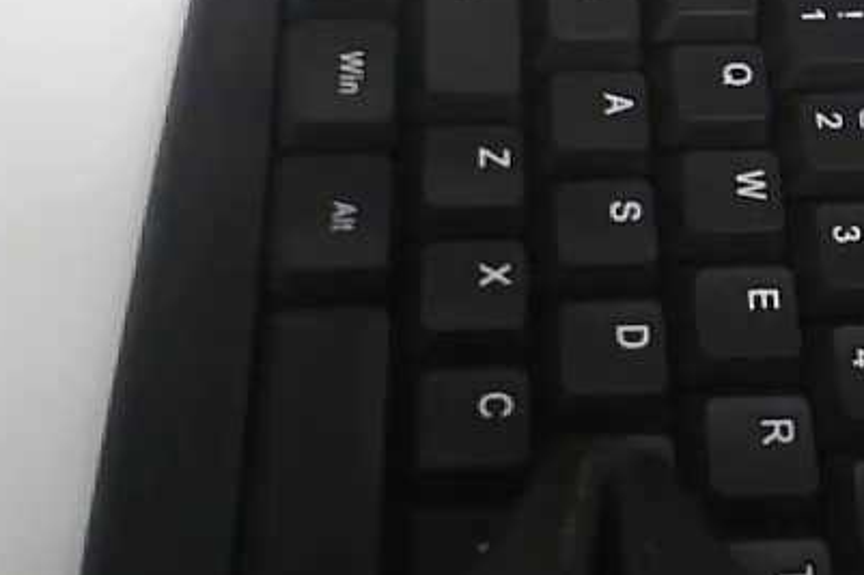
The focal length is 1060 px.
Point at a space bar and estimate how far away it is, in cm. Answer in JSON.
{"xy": [313, 500], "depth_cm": 13.5}
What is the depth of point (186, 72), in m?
0.16
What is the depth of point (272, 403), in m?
0.14
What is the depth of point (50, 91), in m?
0.17
